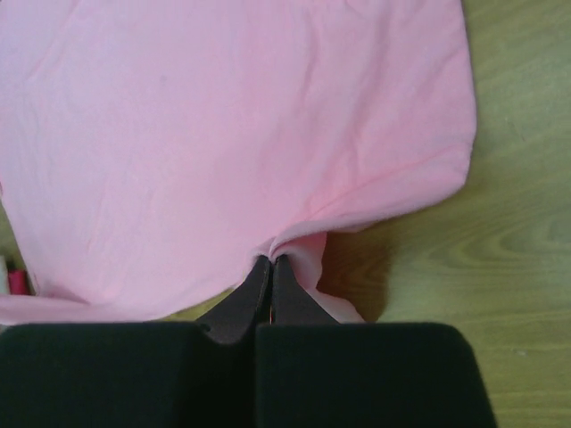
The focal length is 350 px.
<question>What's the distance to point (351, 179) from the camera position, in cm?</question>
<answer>24.8</answer>
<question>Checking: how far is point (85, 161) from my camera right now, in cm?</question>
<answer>41.1</answer>
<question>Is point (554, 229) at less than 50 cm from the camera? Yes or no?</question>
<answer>yes</answer>
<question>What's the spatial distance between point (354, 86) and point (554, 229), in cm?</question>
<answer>14.7</answer>
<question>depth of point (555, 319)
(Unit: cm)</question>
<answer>19.7</answer>
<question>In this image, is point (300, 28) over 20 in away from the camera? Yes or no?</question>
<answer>no</answer>
